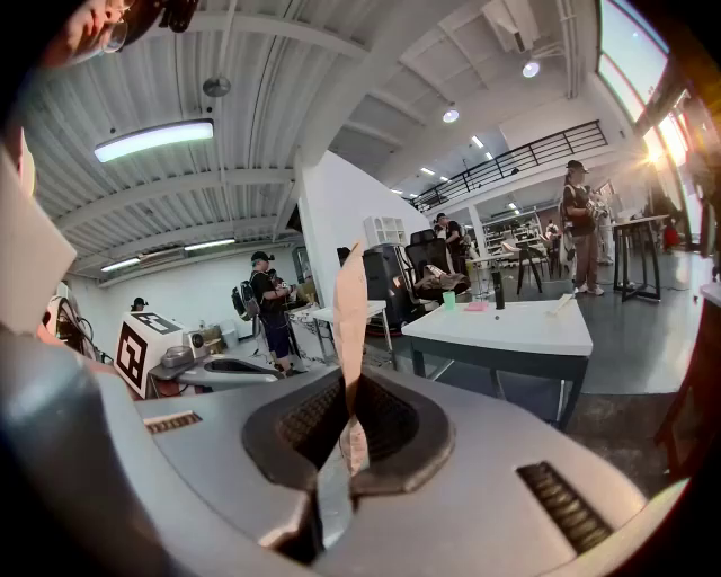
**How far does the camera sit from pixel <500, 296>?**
Approx. 2.1 feet.

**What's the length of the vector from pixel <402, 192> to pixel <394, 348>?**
Approx. 24.1 feet.

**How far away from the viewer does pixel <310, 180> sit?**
Approx. 6.2 feet.

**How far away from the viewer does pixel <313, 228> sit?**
Approx. 6.3 feet.

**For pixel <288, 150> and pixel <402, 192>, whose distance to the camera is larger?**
Pixel <402, 192>.

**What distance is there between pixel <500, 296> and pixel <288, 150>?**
Approx. 8.8 feet.

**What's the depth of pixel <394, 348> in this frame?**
Approx. 5.4 feet.

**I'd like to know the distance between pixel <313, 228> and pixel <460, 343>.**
Approx. 6.1 feet.

